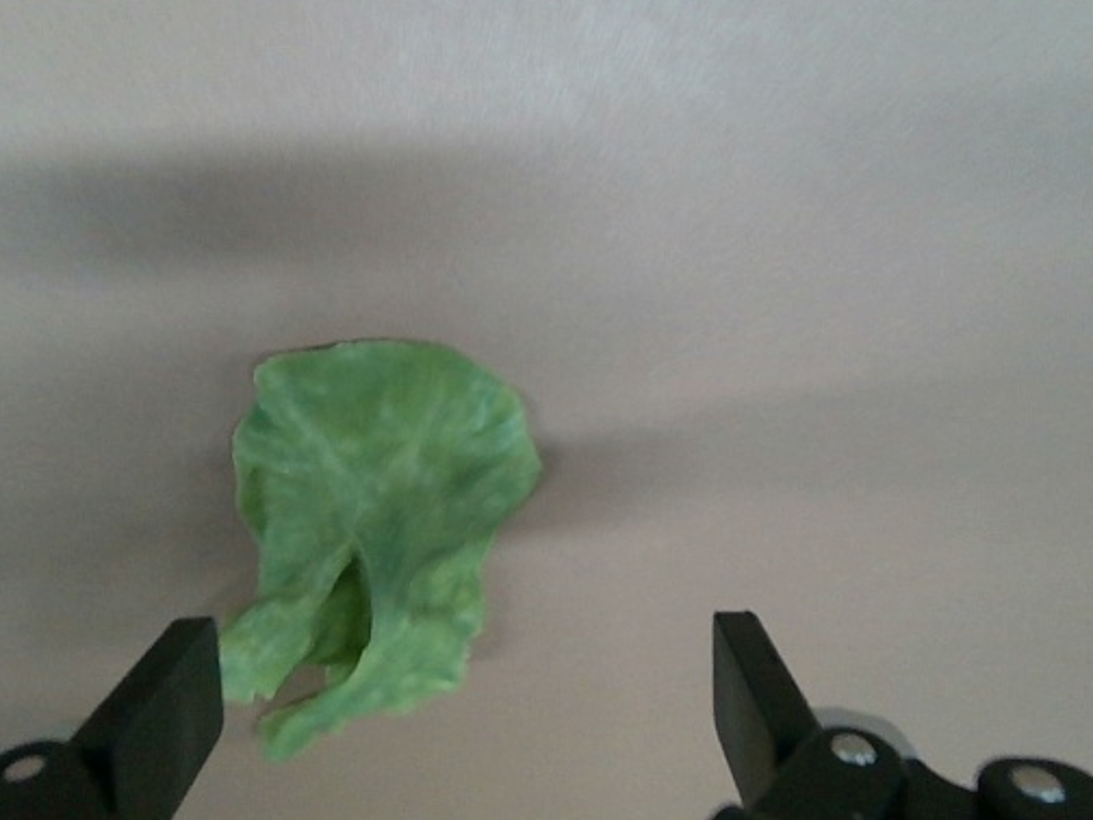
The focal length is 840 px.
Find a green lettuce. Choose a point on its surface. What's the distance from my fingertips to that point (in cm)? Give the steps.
Where the fingertips would meet: at (468, 625), depth ≈ 16.4 cm
Green lettuce: at (384, 456), depth ≈ 23.6 cm
Forward = object depth − fingertip depth = 23.6 − 16.4 = 7.2 cm
Right of the fingertips ≈ -2.8 cm
Down from the fingertips ≈ -2.1 cm
Straight-line distance = √(forward² + right² + down²) = √(7.2² + (-2.8)² + (-2.1)²) = 8.0 cm
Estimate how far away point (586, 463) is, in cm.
25.1
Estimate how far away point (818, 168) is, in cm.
23.3
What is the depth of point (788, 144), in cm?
23.1
